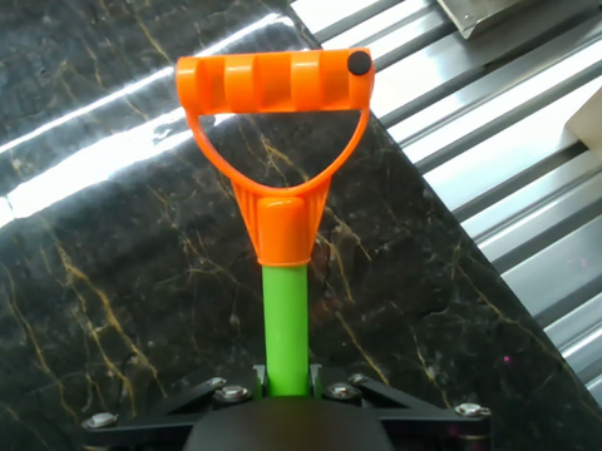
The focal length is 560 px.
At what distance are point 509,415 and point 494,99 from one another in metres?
0.205

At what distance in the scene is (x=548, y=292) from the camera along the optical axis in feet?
1.153

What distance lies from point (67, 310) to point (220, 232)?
0.104 m

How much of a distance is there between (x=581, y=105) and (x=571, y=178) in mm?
55

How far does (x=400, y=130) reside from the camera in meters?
0.383

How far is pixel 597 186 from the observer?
0.371 metres

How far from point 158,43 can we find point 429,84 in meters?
0.193

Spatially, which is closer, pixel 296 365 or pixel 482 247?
pixel 296 365

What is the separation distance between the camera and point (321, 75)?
5.56 inches

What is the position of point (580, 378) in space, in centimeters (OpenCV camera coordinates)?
(16.4, 9.0, 33.6)

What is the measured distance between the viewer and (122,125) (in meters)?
0.383

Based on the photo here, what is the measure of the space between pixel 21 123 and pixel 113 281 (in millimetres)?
130

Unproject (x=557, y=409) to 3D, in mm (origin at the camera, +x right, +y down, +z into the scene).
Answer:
(148, 106, 330)

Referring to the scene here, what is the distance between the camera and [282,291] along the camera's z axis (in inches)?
5.90

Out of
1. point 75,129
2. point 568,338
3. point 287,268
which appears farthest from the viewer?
point 75,129

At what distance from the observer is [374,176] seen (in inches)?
14.63

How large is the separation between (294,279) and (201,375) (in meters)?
0.209

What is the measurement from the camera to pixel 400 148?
37.9cm

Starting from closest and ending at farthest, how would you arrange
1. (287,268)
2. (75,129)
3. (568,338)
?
(287,268) → (568,338) → (75,129)

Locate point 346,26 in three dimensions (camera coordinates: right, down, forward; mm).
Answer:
(33, -143, 406)

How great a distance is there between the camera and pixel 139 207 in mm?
366

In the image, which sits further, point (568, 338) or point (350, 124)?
point (350, 124)

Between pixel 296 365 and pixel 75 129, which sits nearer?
pixel 296 365
